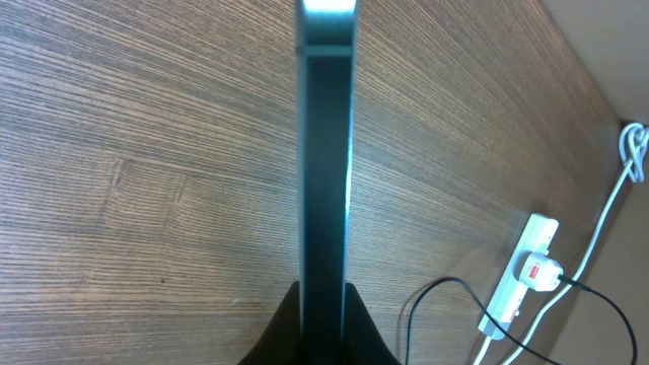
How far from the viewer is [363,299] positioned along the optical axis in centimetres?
34.5

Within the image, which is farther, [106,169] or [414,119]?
[414,119]

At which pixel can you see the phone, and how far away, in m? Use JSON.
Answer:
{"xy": [327, 152], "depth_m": 0.055}

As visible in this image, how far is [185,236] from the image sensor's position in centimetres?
22.6

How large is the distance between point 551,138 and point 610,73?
12.7 cm

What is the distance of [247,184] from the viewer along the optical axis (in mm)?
240

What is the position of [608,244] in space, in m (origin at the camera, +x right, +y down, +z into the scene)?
(0.644, 0.139, 0.738)

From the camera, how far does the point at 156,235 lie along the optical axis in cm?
21.6

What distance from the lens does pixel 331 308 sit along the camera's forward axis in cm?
6.5

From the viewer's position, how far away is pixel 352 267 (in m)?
0.322

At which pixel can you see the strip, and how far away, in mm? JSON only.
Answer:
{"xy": [520, 281], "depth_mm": 486}

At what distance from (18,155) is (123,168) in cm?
4.7

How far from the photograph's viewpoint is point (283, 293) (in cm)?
28.6

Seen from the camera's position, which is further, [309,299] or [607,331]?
[607,331]

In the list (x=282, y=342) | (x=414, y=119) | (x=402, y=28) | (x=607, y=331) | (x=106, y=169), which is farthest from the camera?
(x=607, y=331)

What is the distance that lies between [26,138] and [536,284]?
569 millimetres

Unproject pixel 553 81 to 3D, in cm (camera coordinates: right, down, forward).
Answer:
(30.0, -13.4, 42.7)

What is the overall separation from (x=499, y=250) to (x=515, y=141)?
0.541 feet

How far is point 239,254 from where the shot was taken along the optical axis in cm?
25.3
